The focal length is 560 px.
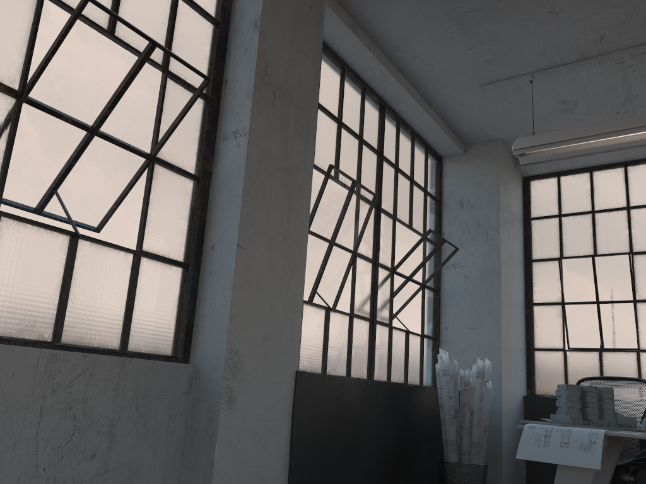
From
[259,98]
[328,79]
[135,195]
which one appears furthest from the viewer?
[135,195]

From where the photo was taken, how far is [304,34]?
3270mm

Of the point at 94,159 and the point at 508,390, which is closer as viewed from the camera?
the point at 94,159

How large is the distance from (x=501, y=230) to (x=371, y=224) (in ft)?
4.89

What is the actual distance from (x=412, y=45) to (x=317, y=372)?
240 cm

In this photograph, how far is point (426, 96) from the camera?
4.68 m

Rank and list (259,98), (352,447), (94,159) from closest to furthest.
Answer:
(94,159) < (259,98) < (352,447)

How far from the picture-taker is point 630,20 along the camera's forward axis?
11.8 ft

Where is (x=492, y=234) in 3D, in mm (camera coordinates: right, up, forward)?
(1556, 210, 5136)

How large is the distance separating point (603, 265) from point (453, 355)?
166 centimetres

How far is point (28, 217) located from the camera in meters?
13.1

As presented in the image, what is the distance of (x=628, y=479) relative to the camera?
13.3 feet

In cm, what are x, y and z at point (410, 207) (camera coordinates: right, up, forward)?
(77, 44, 495)

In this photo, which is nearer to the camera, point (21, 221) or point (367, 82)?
point (21, 221)

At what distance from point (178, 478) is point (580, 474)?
2.12 metres

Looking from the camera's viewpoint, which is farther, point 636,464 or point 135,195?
point 135,195

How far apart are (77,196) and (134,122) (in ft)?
1.41

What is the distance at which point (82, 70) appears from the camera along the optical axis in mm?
2156

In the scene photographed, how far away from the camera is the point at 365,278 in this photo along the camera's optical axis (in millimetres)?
4173

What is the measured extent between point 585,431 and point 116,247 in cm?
256

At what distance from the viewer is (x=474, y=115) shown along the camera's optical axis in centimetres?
493

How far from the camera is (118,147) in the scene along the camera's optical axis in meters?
2.45

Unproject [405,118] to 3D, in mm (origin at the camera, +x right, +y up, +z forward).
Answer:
(716, 1214, 4866)
